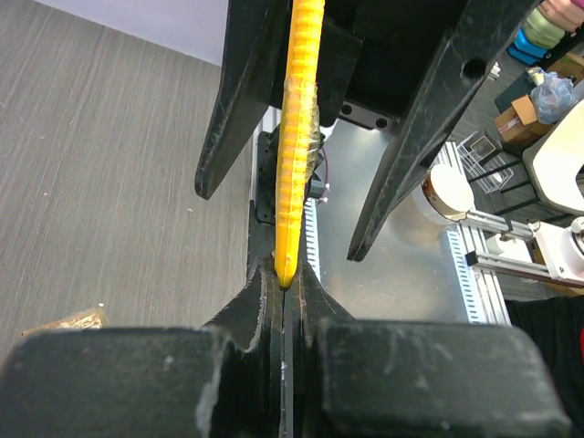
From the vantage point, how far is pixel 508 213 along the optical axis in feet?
7.62

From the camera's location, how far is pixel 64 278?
44.5 centimetres

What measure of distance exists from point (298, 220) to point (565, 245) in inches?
38.78

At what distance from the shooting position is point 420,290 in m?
0.69

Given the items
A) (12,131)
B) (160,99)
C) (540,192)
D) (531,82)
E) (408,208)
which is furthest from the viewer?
(531,82)

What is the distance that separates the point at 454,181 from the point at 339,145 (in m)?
0.26

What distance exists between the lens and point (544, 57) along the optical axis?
3.81 m

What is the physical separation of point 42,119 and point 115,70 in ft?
0.53

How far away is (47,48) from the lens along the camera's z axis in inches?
23.07

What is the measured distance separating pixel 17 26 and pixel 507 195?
8.958 feet

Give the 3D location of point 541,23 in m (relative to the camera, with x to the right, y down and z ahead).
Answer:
(2.452, -1.948, 3.496)

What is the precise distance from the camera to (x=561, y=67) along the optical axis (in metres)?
3.72

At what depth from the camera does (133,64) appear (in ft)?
2.13

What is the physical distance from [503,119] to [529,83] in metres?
0.37

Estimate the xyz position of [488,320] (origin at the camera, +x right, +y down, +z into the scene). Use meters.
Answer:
(0.404, 0.206, 0.732)

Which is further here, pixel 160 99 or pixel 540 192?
pixel 540 192

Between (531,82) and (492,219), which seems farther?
(531,82)

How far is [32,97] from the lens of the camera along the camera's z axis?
0.54 m

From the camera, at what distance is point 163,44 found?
0.70 meters

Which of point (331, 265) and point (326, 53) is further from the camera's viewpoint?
point (331, 265)

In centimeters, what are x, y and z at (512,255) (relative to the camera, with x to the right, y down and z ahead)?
(53.2, 8.5, 86.0)

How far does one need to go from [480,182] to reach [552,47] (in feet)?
8.12

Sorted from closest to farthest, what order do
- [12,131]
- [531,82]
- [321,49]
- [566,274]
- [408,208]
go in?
[321,49]
[12,131]
[408,208]
[566,274]
[531,82]
